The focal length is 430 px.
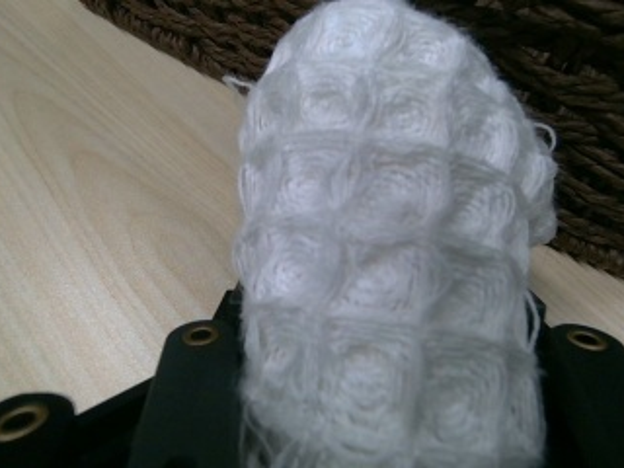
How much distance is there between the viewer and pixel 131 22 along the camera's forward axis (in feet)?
0.572

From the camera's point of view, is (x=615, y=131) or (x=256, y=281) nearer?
(x=256, y=281)

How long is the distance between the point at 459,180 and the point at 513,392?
0.033 m

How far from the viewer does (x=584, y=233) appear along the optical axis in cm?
12.6

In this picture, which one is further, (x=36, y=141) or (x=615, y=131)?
(x=36, y=141)

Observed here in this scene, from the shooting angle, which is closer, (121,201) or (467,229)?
(467,229)

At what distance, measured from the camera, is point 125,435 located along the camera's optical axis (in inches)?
2.73

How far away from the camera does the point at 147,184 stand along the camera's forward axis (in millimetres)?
152

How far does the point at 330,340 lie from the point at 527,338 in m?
0.034

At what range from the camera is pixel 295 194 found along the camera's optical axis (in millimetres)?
69

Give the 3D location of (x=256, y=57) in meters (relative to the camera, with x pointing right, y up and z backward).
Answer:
(-0.019, 0.060, -0.144)

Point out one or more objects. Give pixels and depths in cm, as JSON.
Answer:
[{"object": "white knitted cloth", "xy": [389, 242], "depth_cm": 6.4}]

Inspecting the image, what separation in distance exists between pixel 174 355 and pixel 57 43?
0.176 metres

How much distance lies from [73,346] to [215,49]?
0.110 meters

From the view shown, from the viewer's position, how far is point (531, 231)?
0.252 feet

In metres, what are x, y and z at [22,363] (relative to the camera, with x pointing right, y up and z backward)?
(-0.086, -0.038, -0.127)

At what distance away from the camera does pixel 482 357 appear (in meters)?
0.061

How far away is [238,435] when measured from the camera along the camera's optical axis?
0.055 metres
